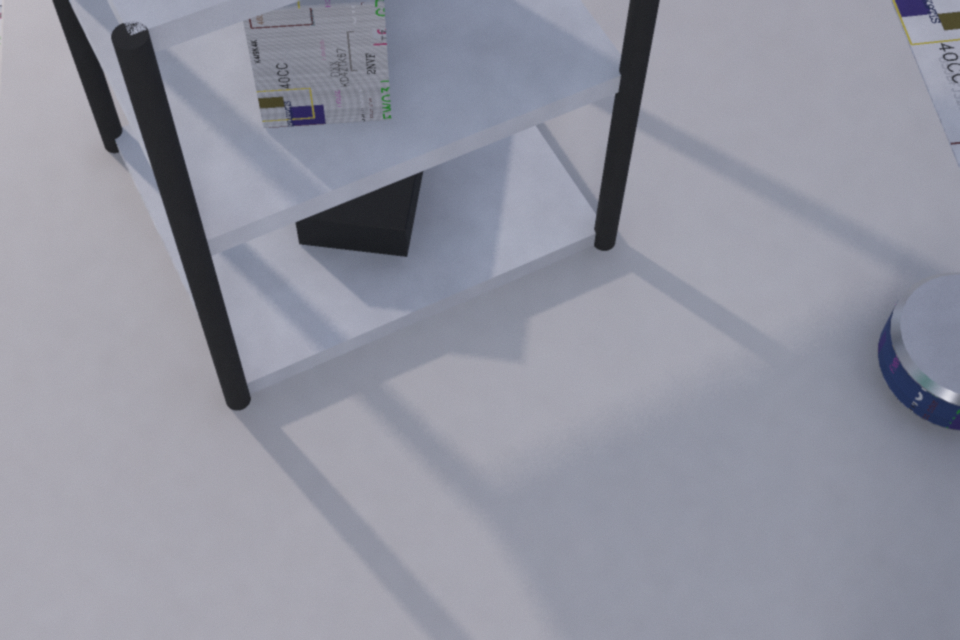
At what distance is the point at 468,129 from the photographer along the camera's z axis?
25.45 inches

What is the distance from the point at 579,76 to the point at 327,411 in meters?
0.226

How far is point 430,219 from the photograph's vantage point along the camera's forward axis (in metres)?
0.786

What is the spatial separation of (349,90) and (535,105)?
0.301 ft

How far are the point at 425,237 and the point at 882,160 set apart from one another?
0.941 ft

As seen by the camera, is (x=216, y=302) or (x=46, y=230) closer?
(x=216, y=302)

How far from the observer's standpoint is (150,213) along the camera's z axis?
787 millimetres

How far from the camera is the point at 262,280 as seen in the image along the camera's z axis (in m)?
0.763

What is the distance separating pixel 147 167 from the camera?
802 mm

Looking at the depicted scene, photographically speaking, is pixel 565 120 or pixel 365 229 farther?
pixel 565 120

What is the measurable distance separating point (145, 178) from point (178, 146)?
0.264 metres

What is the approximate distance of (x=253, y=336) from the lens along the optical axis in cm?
74.5

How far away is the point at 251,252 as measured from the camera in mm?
773

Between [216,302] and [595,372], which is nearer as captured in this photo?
[216,302]

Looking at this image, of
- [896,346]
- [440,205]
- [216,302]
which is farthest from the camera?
[440,205]

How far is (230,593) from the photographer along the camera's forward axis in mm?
683

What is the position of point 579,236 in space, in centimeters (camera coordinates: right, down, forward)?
(5.7, -4.8, 78.2)

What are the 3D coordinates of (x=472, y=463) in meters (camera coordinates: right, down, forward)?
(-0.004, 0.076, 0.722)

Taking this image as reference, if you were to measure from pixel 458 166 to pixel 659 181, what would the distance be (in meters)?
0.122

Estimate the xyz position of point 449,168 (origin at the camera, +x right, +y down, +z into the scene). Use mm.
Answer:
(-18, -90, 806)

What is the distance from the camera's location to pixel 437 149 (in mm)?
641

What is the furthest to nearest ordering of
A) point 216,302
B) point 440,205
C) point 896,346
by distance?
point 440,205
point 896,346
point 216,302

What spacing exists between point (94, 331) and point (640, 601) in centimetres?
33.5
